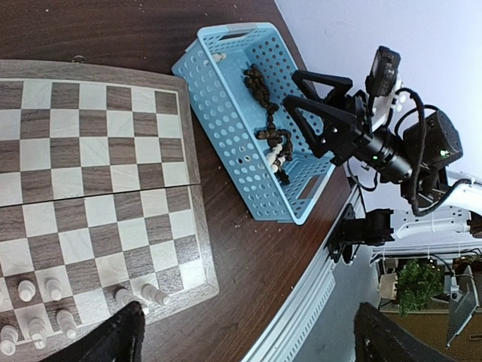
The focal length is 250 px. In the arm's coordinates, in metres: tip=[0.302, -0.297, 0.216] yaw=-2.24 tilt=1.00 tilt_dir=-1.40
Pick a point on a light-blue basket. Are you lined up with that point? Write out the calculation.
Light-blue basket: pixel (228, 112)
Going straight down, the gripper lands at: (117, 274)
Offset right in the image ≈ 0.100 m
Offset up in the image ≈ 0.194 m
Image right, in the arm's axes = (cos(yaw), sin(yaw)) = (cos(-2.24), sin(-2.24)) = (-0.620, -0.784)
Image up, in the arm's axes = (-sin(yaw), cos(yaw)) = (0.784, -0.620)
Move = offset right × image right + offset up × image up = 0.100 × (-0.620, -0.784) + 0.194 × (0.784, -0.620) = (0.090, -0.199) m
New position = tip + move = (0.302, -0.297) + (0.090, -0.199) = (0.392, -0.496) m
Length of the move = √(0.090² + (-0.199)²) = 0.218 m
Lined up (within 0.02 m)? 0.218 ≥ 0.02, so no
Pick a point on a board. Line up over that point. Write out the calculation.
Board: pixel (102, 216)
Going straight down, the gripper lands at: (117, 274)
Offset right in the image ≈ -0.019 m
Offset up in the image ≈ 0.055 m
Image right, in the arm's axes = (cos(yaw), sin(yaw)) = (cos(-2.24), sin(-2.24)) = (-0.620, -0.784)
Image up, in the arm's axes = (-sin(yaw), cos(yaw)) = (0.784, -0.620)
Move = offset right × image right + offset up × image up = -0.019 × (-0.620, -0.784) + 0.055 × (0.784, -0.620) = (0.055, -0.019) m
New position = tip + move = (0.302, -0.297) + (0.055, -0.019) = (0.357, -0.316) m
Length of the move = √(0.055² + (-0.019)²) = 0.058 m
Lined up to begin with (within 0.02 m)? 0.058 ≥ 0.02, so no
